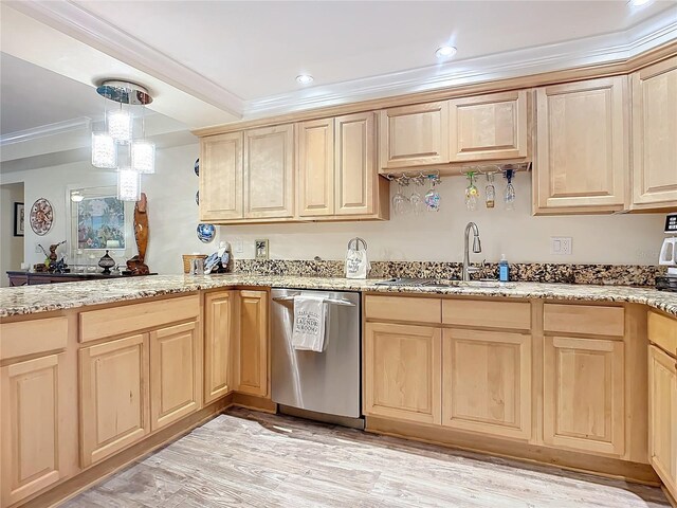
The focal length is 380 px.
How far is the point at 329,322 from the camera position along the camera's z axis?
244 centimetres

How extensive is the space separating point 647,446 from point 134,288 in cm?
278

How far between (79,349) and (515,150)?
8.45ft

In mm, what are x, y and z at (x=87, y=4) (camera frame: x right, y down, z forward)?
(-1215, -1205, 1833)

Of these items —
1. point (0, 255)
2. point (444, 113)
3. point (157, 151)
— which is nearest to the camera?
point (444, 113)

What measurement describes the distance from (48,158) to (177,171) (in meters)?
1.80

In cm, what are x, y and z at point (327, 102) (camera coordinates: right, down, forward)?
(-8, -112, 280)

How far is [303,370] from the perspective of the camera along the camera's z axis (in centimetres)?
254

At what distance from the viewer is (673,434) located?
157cm

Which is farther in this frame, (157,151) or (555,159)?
(157,151)

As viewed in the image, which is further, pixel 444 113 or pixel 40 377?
pixel 444 113

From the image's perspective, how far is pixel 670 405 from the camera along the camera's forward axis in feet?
5.25

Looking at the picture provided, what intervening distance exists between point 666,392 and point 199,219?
3.54m

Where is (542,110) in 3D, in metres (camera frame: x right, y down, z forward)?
(1.22, -0.86, 2.27)

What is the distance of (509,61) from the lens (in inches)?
90.4

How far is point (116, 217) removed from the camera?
4.34m

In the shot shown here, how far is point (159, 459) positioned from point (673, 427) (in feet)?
8.09

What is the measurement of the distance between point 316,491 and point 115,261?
3620 mm

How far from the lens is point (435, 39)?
7.06 ft

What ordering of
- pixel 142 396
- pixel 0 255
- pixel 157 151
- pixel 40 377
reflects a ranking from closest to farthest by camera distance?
pixel 40 377 < pixel 142 396 < pixel 157 151 < pixel 0 255

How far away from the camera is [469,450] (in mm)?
2203

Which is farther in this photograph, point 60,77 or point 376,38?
point 60,77

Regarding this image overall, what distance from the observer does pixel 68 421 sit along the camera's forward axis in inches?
67.1
